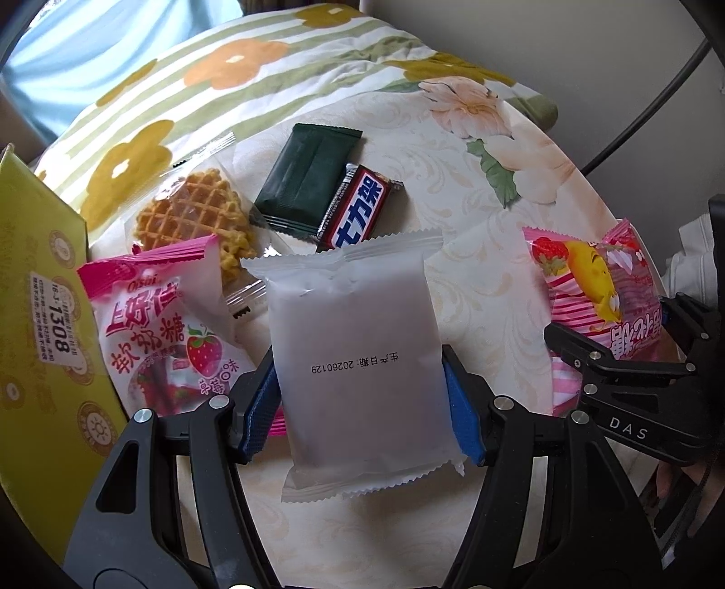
Does this frame include the dark green packet? True or false?
true

Do you see a frosted white snack packet anywhere? True or false?
true

Give me the range from the camera to the pink strawberry candy bag @ (163, 326).
110 millimeters

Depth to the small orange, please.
I can't find the small orange in this picture.

Where in the image do you see a chocolate bar, and how far from the camera (in mm)?
(358, 209), 163 millimeters

What's the distance to the spot at pixel (398, 492) from the camera position?
124 millimeters

